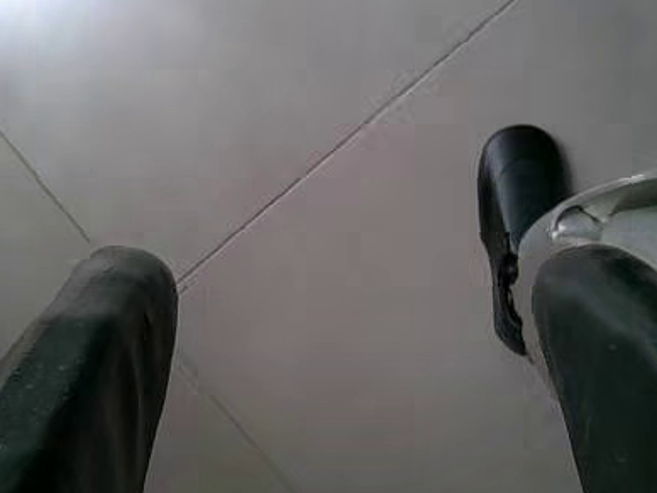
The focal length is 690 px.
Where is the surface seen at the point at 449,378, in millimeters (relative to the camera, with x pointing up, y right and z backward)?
(-123, 113, -645)

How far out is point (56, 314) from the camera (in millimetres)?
77

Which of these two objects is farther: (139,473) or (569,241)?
(569,241)

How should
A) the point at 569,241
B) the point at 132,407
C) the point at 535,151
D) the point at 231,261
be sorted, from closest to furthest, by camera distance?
the point at 132,407
the point at 569,241
the point at 535,151
the point at 231,261

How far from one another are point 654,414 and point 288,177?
0.578 m

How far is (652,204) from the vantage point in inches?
9.95

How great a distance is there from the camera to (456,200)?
61.9cm

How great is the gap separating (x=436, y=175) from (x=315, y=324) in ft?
0.585

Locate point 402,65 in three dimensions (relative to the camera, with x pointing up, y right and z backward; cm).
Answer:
(15.8, 6.4, -60.7)

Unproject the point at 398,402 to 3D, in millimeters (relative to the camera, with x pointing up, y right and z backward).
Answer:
(-148, 66, -656)

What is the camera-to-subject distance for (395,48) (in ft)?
1.984

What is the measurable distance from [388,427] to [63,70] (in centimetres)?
45.9

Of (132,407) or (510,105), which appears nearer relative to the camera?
(132,407)

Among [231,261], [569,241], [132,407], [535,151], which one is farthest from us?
[231,261]

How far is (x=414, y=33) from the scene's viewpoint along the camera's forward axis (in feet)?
1.970

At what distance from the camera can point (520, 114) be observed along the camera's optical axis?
0.599 metres

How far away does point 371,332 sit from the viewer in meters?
0.649

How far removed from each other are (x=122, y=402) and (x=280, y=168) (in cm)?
57.1

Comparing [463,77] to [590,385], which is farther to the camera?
[463,77]

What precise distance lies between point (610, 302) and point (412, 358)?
1.888 feet

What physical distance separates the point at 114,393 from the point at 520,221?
51.7cm

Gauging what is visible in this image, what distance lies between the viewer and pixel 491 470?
0.654 metres

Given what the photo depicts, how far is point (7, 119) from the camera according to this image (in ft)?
2.178
